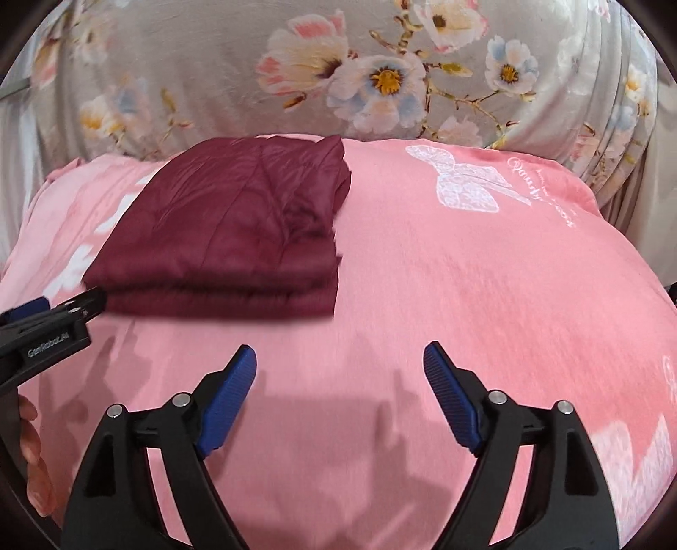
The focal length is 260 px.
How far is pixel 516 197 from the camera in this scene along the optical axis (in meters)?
0.383

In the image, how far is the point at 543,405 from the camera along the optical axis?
0.126 metres

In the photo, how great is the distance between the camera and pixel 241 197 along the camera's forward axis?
202mm

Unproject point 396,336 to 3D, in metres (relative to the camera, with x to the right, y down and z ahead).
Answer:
(0.042, 0.045, 0.182)

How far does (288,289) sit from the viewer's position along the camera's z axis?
0.180m

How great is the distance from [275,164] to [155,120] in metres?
0.476

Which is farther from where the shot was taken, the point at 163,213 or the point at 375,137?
the point at 375,137

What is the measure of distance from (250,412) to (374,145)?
54.2cm

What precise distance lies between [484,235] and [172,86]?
0.647 meters

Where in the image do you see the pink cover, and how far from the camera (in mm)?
(487, 275), 232 mm

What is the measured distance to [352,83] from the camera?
1.391 ft

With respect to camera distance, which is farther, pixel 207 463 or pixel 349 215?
pixel 349 215

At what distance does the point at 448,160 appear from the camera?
0.481 meters

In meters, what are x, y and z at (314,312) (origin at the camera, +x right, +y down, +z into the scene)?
(-0.017, 0.027, 0.184)

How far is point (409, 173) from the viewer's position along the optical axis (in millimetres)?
400

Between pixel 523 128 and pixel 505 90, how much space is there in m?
0.106

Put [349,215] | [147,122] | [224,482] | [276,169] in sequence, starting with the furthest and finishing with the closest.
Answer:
[147,122] > [349,215] > [276,169] > [224,482]

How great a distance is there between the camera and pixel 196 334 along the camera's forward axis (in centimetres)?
17.7
